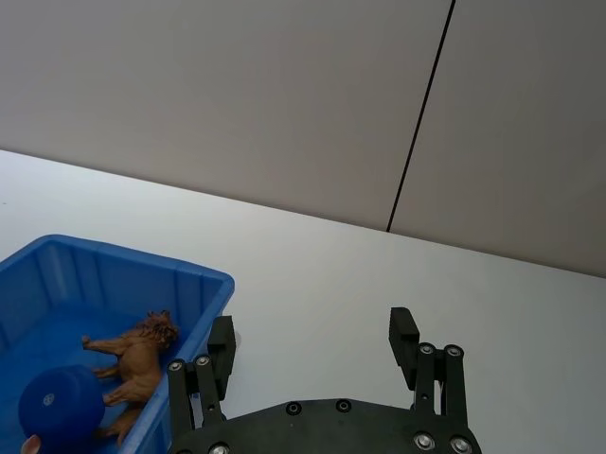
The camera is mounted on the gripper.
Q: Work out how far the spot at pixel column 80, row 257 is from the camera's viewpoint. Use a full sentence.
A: The scene depth at the spot at pixel column 80, row 257 is 324 millimetres.
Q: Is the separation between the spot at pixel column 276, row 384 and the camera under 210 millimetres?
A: no
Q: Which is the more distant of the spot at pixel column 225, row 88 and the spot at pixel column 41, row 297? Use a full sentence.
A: Between the spot at pixel column 225, row 88 and the spot at pixel column 41, row 297, the more distant from the lens is the spot at pixel column 225, row 88.
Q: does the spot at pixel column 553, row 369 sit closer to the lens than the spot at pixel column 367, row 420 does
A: no
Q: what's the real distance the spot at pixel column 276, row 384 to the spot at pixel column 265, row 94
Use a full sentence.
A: The actual distance between the spot at pixel column 276, row 384 and the spot at pixel column 265, row 94 is close to 358 millimetres.
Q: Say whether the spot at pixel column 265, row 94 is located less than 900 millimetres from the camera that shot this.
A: yes
